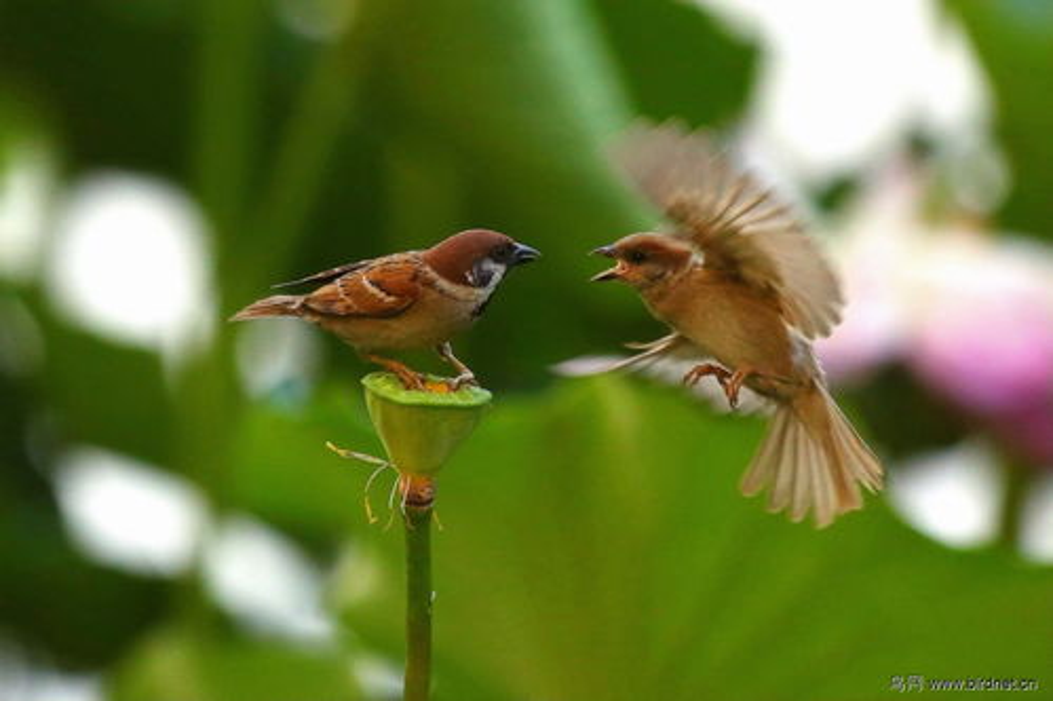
i need the depth for the surface at (431, 275) 45.9 inches.
depth of the green seed pod 42.9 inches.
Work out how far the surface at (775, 254) is from the camera's viewpoint. 44.9 inches.
How far does the surface at (347, 296) lie from the point of view of this shot? 46.5 inches.
In the actual world, the surface at (775, 254) is how far from the green seed pod at pixel (420, 421)? 7.1 inches.
Let me know the depth of the surface at (501, 254). 44.7 inches.
